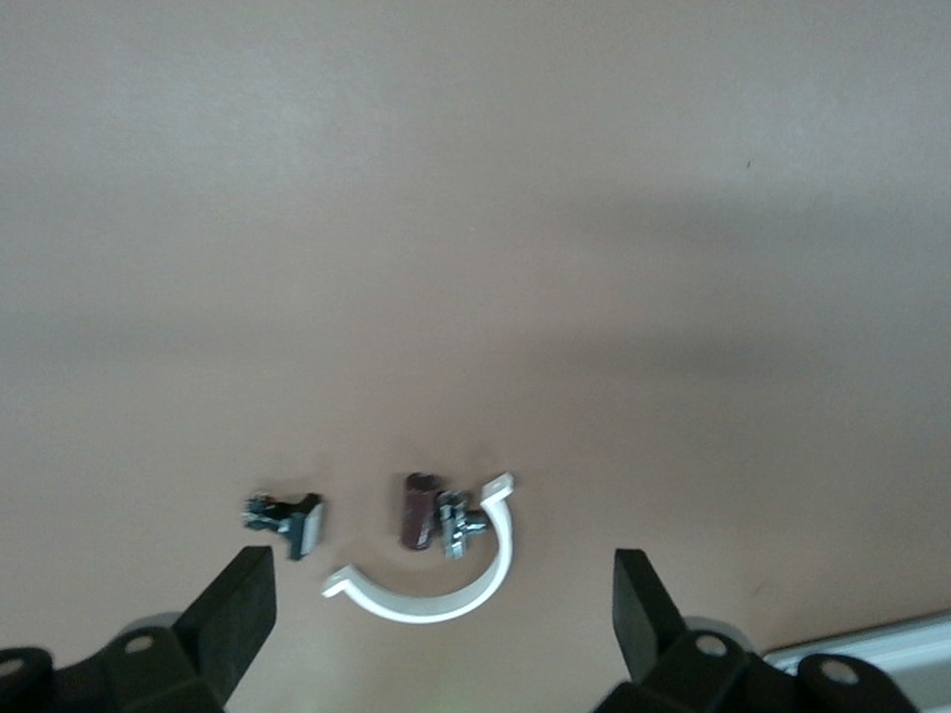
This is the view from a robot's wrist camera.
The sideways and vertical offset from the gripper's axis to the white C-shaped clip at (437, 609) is 0.030 m to the left and 0.197 m down.
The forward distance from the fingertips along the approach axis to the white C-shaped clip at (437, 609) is 0.350 m.
